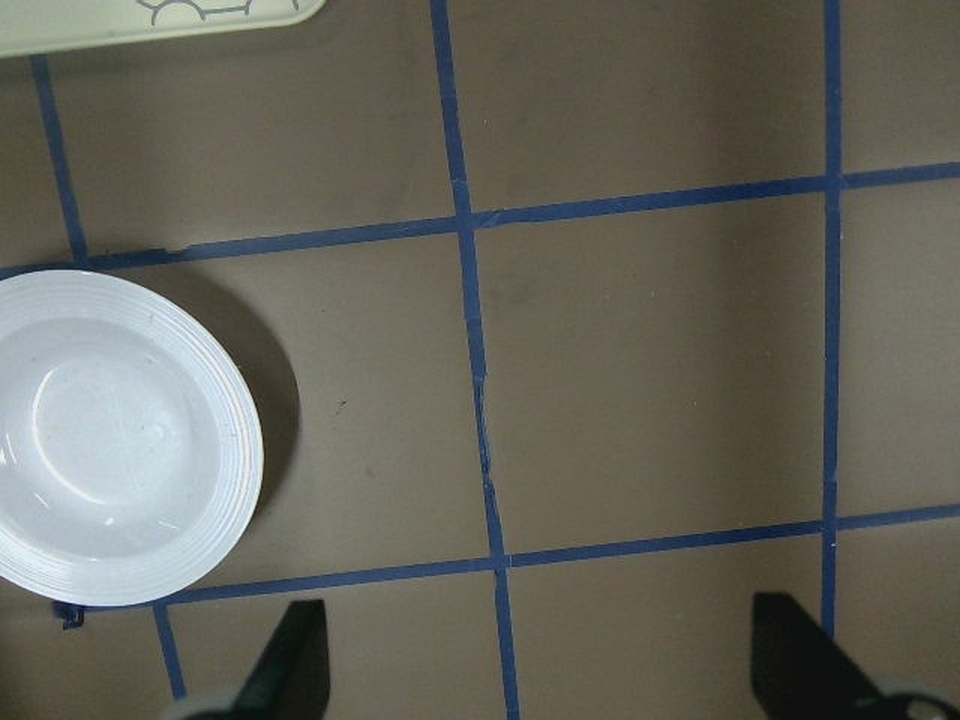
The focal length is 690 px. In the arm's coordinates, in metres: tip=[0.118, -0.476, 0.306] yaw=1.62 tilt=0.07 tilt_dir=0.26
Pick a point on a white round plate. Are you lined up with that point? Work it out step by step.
White round plate: pixel (131, 446)
Spot straight below the gripper: (495, 373)
Error right in the picture ~ -0.243 m
Error up in the picture ~ -0.042 m
Picture right, in the arm's axes = (cos(yaw), sin(yaw)) = (cos(1.62), sin(1.62)) = (-0.049, 0.999)
Picture up, in the arm's axes = (-sin(yaw), cos(yaw)) = (-0.999, -0.049)
Move = error right * picture right + error up * picture up = -0.243 * (-0.049, 0.999) + (-0.042) * (-0.999, -0.049) = (0.054, -0.241) m
Goal = tip + move = (0.118, -0.476) + (0.054, -0.241) = (0.172, -0.717) m
Distance to move = sqrt(0.054**2 + (-0.241)**2) = 0.247 m
Lined up (within 0.02 m)? 0.247 >= 0.02, so no
